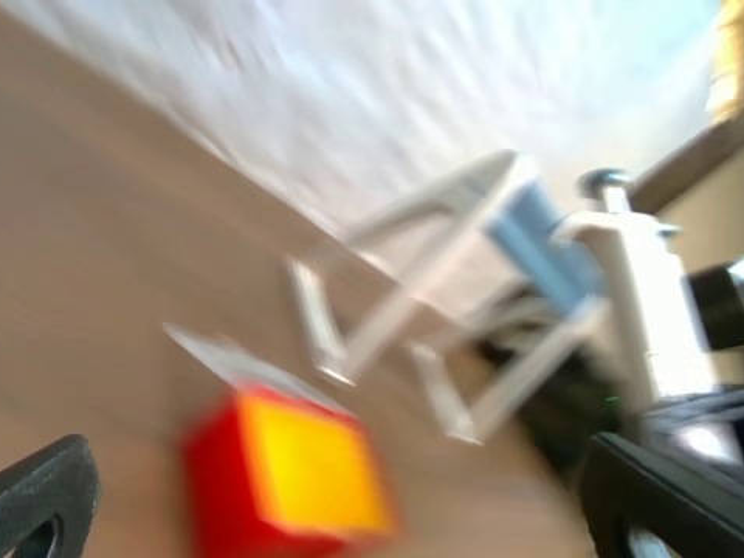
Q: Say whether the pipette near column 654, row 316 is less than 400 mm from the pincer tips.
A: yes
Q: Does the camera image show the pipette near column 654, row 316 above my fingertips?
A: yes
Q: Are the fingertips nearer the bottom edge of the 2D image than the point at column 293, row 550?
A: no
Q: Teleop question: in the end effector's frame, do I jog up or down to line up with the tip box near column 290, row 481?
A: down
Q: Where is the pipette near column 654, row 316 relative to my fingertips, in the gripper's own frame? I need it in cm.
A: 15.7 cm to the right / 5.5 cm down / 15.8 cm forward
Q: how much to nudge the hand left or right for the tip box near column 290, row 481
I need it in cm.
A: 2.8 cm to the left
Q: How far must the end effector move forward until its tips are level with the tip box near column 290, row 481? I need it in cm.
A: about 12.7 cm
